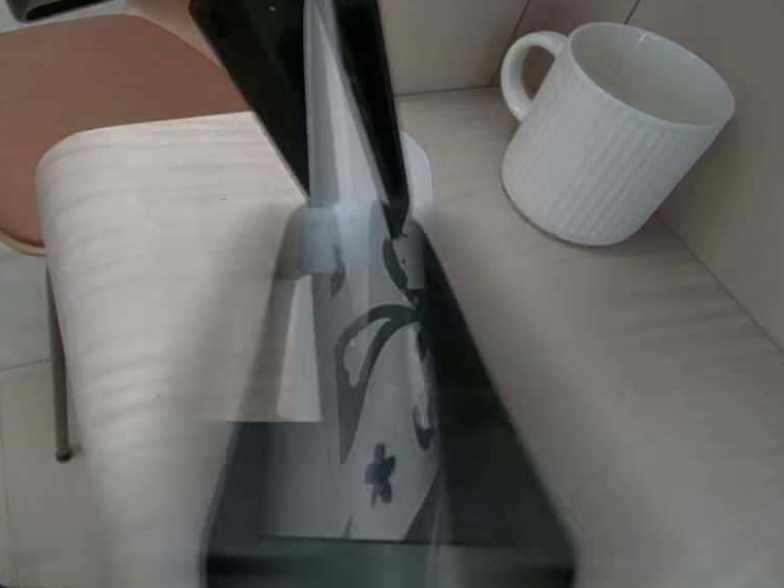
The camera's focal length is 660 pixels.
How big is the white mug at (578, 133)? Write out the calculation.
True size ≈ 12.1 cm
Edge pixels: (518, 207), (659, 36)
Size in pixels = √((659 − 518)² + (207 − 36)²) = 222 px
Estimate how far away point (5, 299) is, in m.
1.178
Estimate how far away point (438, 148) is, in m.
0.423
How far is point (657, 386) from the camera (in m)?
0.324
